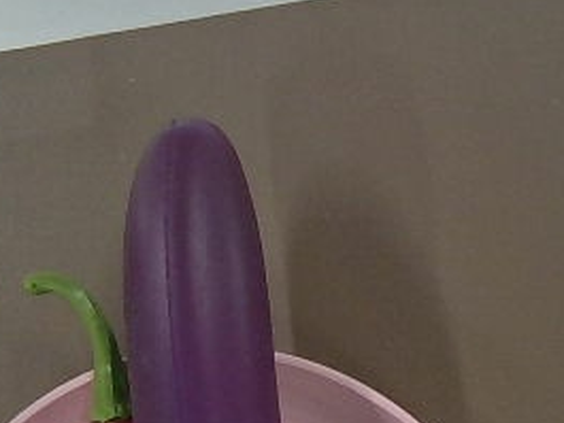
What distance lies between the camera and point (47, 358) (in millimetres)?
352

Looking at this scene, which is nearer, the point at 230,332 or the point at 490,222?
the point at 230,332

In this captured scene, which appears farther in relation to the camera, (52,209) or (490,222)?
(52,209)

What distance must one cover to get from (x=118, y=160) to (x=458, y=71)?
123mm

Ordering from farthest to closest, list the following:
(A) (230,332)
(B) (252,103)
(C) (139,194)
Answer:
(B) (252,103) → (C) (139,194) → (A) (230,332)

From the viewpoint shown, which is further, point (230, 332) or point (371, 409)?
point (371, 409)

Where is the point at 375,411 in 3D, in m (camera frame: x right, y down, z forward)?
(0.028, 0.061, 0.295)

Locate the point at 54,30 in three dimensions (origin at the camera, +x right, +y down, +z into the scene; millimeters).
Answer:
(-106, -85, 483)

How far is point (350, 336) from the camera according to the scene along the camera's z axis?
326 millimetres

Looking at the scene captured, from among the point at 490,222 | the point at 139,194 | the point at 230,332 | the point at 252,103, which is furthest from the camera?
the point at 252,103

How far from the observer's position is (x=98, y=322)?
308mm

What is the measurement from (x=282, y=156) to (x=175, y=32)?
6.0cm

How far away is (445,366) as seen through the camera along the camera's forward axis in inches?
12.45

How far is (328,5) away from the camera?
0.345 meters

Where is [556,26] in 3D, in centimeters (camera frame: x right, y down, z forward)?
(9.1, -6.1, 32.4)

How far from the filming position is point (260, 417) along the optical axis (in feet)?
0.876

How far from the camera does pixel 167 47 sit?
0.358 metres

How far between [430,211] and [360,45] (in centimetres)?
6.3

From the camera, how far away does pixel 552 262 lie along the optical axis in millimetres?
313

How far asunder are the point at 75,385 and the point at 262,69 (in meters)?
0.124

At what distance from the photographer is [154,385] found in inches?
10.52

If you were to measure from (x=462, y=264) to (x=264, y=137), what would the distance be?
0.081 m

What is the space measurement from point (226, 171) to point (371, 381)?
8.8 centimetres
